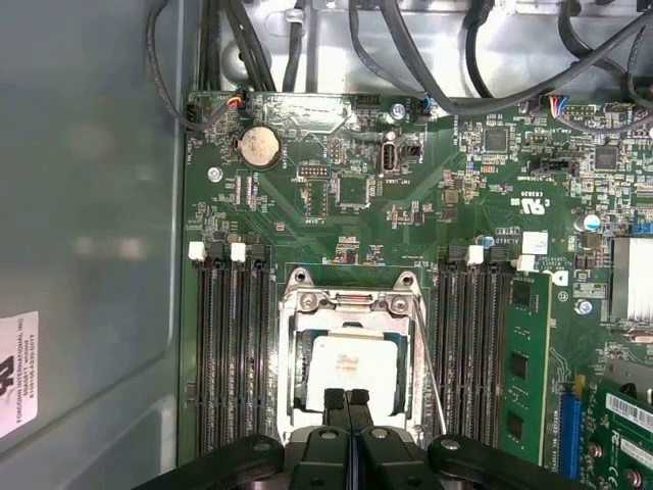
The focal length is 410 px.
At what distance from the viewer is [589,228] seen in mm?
202

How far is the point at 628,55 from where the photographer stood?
208mm

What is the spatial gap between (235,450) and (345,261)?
0.402 ft

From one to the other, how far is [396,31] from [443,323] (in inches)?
5.44

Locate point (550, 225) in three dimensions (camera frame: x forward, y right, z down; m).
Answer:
(0.210, 0.118, -0.013)

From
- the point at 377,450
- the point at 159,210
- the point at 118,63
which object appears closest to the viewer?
the point at 377,450

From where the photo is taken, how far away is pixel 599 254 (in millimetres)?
209

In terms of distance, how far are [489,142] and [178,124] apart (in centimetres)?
16.1

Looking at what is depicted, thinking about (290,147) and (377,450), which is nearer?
(377,450)

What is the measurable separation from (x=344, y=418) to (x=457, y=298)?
101mm

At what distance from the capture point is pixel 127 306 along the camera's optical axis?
0.162m

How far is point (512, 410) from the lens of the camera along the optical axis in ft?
0.643

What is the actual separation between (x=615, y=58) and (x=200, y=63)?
8.72 inches

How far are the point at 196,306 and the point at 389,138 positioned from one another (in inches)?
5.17

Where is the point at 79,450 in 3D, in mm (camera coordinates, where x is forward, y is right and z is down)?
(133, -81, 67)

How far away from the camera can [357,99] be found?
208mm

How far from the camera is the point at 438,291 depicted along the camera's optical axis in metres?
0.210

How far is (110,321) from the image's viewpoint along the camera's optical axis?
0.150 meters

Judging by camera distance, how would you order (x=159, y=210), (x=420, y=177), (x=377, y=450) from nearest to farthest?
(x=377, y=450) < (x=159, y=210) < (x=420, y=177)

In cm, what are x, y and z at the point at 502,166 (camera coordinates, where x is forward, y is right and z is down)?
(21.0, 9.3, -4.3)

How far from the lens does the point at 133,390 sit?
0.552ft

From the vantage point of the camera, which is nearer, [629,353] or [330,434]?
[330,434]
